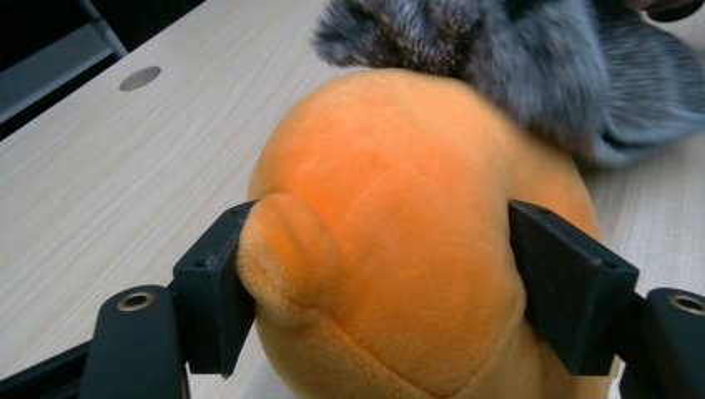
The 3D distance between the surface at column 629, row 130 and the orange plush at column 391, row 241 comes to 13.7cm.
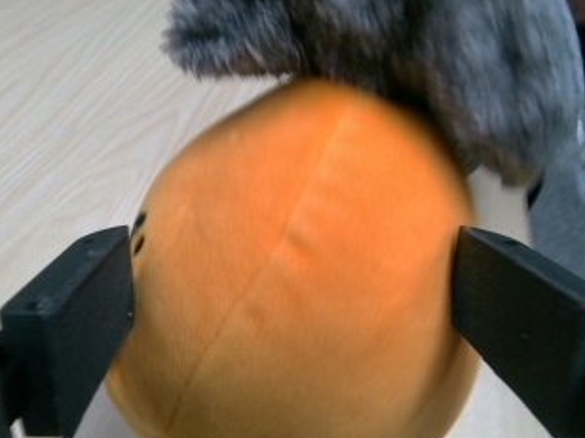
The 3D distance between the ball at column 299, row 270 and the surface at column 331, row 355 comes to 2.1cm.
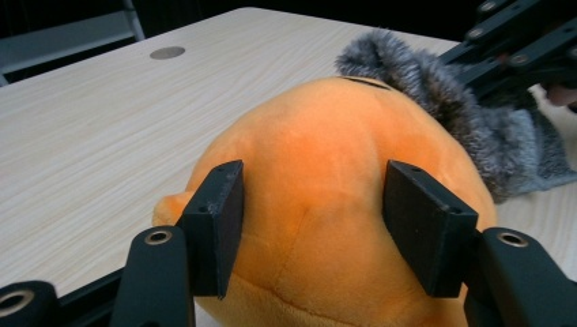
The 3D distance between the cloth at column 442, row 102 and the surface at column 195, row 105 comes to 23.9cm.
